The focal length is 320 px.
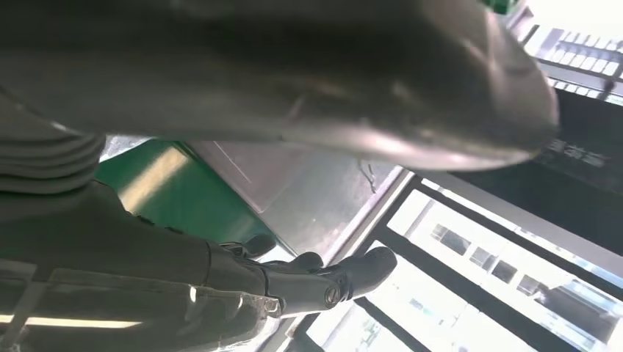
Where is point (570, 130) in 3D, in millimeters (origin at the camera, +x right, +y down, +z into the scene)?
(247, -47, 297)

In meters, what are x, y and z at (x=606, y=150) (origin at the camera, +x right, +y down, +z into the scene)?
(0.263, -0.026, 0.279)

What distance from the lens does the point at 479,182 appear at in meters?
0.299

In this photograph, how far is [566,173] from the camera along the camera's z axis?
27.9 centimetres

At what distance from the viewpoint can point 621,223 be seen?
0.813 feet

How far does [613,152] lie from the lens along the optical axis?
0.276m

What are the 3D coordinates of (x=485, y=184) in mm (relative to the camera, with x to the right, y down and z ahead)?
(165, 4, 296)

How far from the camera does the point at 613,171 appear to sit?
26.8 cm

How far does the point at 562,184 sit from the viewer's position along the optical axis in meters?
0.275

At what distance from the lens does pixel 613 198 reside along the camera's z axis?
258 millimetres

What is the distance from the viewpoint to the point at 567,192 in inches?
10.65

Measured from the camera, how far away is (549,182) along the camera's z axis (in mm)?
280
